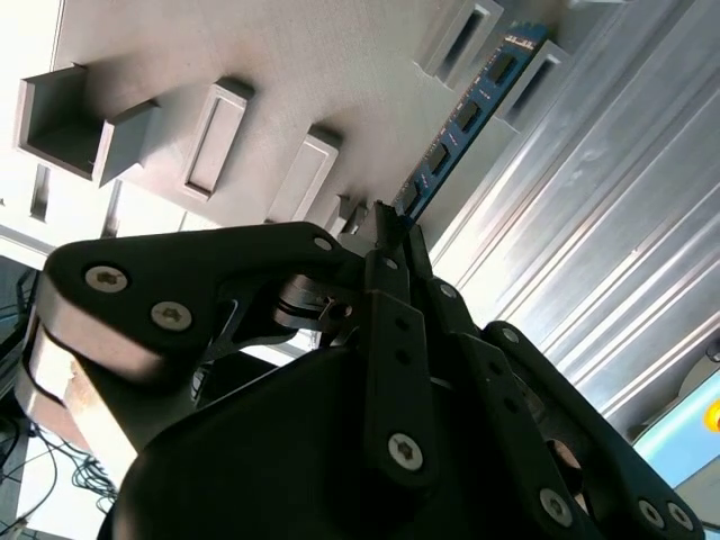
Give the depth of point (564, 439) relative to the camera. Depth: 10.1 centimeters.
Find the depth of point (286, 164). The camera is 22.8 centimeters from point (286, 164).
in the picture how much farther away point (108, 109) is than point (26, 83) It's 4.2 centimeters deeper.
